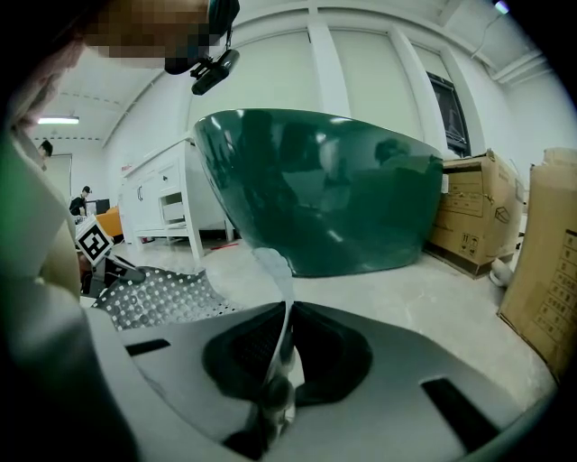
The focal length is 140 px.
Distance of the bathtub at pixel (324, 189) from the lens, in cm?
~37.1cm
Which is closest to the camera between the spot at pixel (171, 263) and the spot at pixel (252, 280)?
the spot at pixel (252, 280)
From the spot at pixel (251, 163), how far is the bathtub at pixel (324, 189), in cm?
~21.4cm
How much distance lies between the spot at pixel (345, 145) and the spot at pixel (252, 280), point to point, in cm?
~57.6cm
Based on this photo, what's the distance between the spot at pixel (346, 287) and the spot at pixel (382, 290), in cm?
~13.1cm
